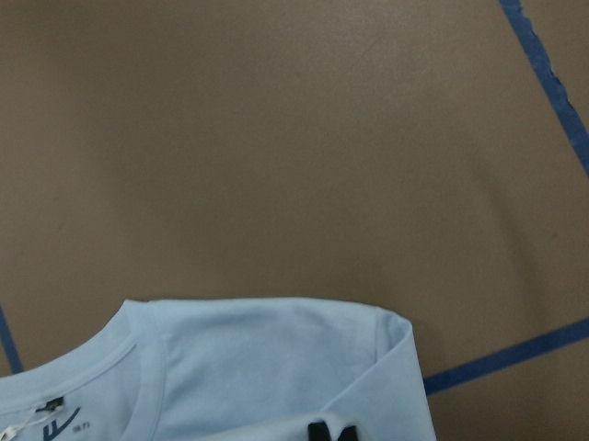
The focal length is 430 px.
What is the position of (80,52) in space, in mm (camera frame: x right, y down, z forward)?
(-154, -119, 303)

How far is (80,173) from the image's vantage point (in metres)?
0.30

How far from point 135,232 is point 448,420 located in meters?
0.23

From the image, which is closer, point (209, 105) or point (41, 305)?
point (209, 105)

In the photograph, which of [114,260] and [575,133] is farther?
[114,260]

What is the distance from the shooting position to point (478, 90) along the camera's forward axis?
0.25 meters

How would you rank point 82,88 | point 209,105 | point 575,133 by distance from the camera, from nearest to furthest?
point 575,133
point 209,105
point 82,88

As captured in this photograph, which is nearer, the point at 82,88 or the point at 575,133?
the point at 575,133

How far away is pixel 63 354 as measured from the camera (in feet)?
0.98

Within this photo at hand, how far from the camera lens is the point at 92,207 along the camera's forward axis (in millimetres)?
297

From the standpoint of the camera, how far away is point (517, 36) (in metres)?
0.24

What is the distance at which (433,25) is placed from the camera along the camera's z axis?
0.25 meters

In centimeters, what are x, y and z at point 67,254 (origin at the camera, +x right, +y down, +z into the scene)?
(-16.1, 2.5, 30.0)

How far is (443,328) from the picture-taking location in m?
0.25

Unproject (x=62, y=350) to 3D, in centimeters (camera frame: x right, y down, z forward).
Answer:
(-16.4, 9.3, 29.9)

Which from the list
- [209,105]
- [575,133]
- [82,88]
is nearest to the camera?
[575,133]

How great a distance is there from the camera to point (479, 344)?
0.795 ft

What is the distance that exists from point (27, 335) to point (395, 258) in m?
0.27

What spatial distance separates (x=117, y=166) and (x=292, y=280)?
145mm

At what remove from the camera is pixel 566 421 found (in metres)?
0.23

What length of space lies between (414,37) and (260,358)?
21.8cm

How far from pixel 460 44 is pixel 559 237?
124 mm

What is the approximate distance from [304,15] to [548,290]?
0.22m
